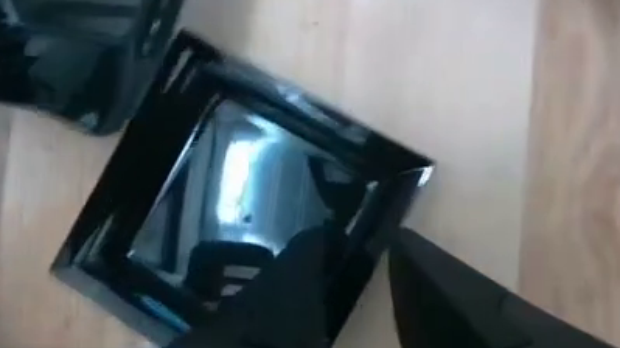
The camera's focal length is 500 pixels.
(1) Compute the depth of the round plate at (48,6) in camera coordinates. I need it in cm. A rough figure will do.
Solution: 11 cm.
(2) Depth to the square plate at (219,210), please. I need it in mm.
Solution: 123 mm.
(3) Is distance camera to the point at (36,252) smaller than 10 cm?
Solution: No.
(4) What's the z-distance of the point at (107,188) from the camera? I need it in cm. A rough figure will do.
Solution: 13 cm.
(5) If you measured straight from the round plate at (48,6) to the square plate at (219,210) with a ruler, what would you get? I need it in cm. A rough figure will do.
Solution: 6 cm.
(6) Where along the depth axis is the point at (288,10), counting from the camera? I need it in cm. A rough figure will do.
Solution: 13 cm.
